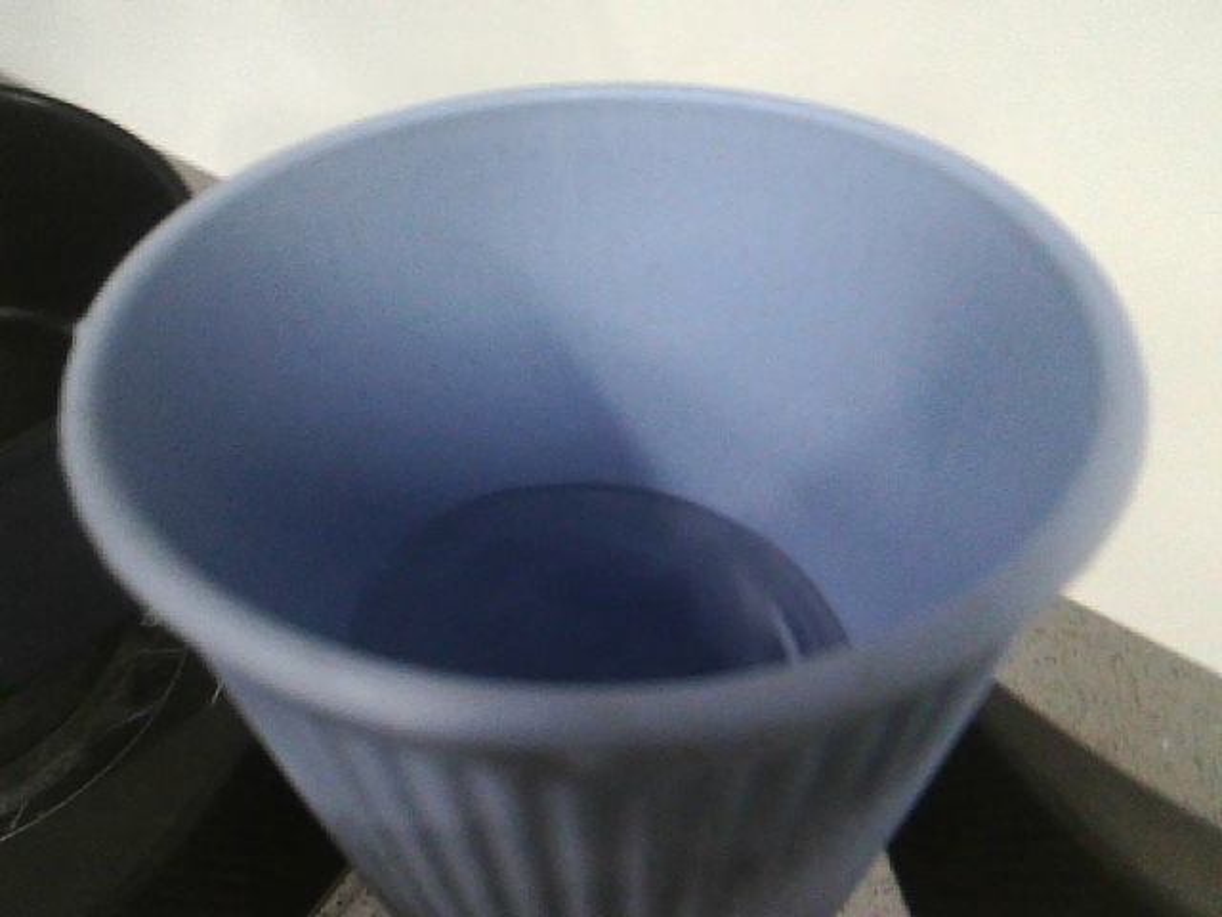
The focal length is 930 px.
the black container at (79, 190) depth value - 28.5 centimetres
